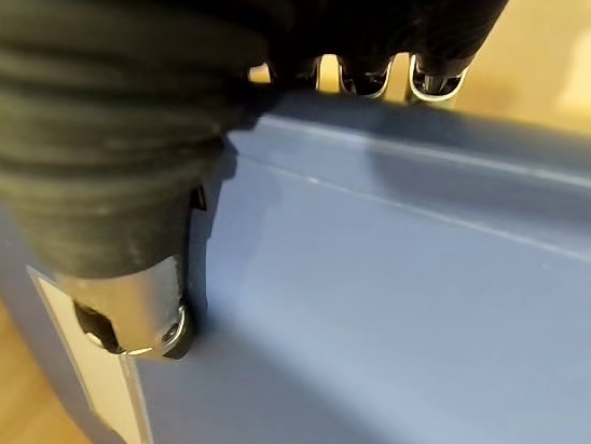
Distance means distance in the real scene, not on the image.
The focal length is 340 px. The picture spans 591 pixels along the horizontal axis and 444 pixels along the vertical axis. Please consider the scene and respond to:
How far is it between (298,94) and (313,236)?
0.111 feet

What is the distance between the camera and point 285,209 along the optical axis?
8.1 cm

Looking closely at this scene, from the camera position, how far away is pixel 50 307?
0.587ft

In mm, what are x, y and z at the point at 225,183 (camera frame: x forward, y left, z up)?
(88, 18, 10)

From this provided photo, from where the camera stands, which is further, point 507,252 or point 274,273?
point 274,273

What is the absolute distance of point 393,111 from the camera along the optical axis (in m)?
0.074

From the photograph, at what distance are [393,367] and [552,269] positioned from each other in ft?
0.144

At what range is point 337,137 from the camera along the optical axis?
0.226 ft

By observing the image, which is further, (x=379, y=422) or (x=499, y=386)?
(x=379, y=422)

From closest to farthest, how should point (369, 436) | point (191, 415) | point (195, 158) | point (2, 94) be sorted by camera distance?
point (2, 94)
point (195, 158)
point (369, 436)
point (191, 415)

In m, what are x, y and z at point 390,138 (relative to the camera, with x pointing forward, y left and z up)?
(0.066, -0.018, 0.016)

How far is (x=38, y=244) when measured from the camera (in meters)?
0.082

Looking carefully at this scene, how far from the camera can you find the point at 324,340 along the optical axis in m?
0.095

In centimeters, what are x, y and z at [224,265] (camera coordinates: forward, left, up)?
(10.1, 2.1, -1.3)

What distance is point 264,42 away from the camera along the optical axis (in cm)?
6.8

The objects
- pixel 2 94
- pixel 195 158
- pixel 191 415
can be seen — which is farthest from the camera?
pixel 191 415

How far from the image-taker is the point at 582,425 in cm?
6.9

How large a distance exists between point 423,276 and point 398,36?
0.053 meters

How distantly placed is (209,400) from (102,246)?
0.098m

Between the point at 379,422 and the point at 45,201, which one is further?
the point at 379,422

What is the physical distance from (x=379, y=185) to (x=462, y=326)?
0.034 metres

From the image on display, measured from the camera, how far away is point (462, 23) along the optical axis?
0.239 feet

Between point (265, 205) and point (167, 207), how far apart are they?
2.5cm
